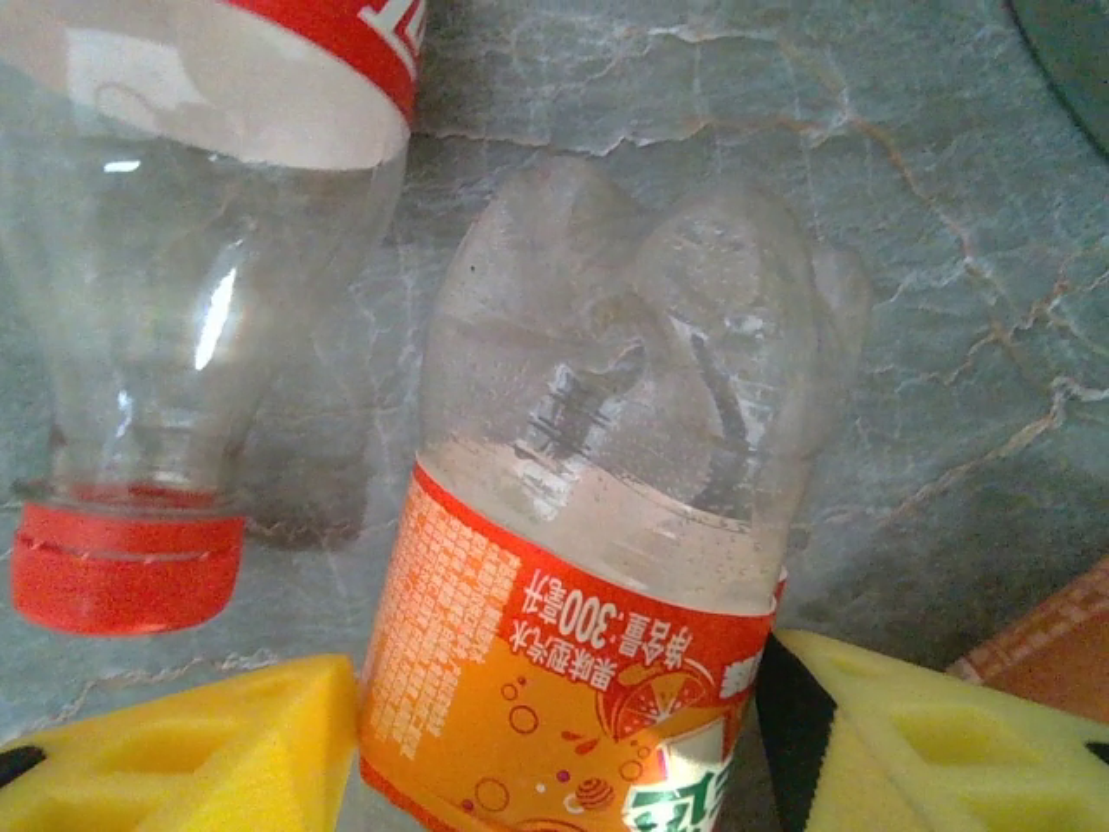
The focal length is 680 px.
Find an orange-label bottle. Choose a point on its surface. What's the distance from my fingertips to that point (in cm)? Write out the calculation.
Where the fingertips would meet: at (554, 670), depth ~ 9.4 cm
Orange-label bottle: at (544, 697), depth ~ 8.0 cm
Ahead = object depth - fingertip depth = 8.0 - 9.4 = -1.4 cm
Right of the fingertips ~ -0.1 cm
Down from the fingertips ~ -0.2 cm
Total distance = sqrt(ahead**2 + right**2 + down**2) = sqrt((-1.4)**2 + (-0.1)**2 + (-0.2)**2) = 1.4 cm
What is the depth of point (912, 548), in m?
0.127
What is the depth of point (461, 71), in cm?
13.4
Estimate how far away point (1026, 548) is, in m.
0.127
